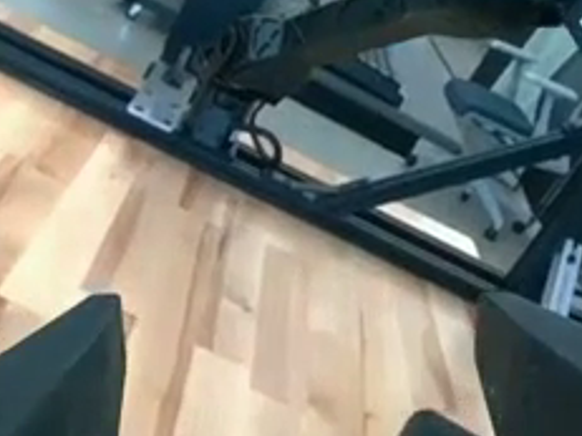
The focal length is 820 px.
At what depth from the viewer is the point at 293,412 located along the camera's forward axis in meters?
0.54

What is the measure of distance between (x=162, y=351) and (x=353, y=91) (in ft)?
1.90

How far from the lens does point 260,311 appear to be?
2.003 ft

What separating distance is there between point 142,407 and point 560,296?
458 millimetres

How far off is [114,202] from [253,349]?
0.539 feet

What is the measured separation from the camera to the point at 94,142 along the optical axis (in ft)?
2.28

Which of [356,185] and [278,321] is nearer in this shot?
[278,321]

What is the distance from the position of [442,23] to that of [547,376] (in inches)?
21.74

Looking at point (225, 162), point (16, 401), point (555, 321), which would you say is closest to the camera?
point (16, 401)

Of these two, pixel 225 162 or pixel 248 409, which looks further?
pixel 225 162

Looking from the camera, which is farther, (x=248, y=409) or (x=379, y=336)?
(x=379, y=336)

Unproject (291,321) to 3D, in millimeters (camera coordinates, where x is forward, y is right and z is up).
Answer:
(623, -2, -78)

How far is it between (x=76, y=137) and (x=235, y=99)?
0.530 ft

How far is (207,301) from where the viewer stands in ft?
1.93

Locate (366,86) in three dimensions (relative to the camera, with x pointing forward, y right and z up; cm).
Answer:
(104.6, 9.4, 16.8)

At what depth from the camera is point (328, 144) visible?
0.94m

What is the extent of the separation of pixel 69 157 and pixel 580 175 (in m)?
0.47

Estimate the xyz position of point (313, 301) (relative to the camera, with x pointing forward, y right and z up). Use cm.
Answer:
(66.2, 1.6, -6.6)

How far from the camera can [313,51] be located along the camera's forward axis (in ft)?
2.30

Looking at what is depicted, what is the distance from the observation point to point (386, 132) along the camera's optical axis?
3.360ft

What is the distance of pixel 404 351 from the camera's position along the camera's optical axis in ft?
2.19

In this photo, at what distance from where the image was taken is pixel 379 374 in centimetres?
62.4

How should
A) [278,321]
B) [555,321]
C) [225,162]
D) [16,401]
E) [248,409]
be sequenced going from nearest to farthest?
[16,401]
[555,321]
[248,409]
[278,321]
[225,162]
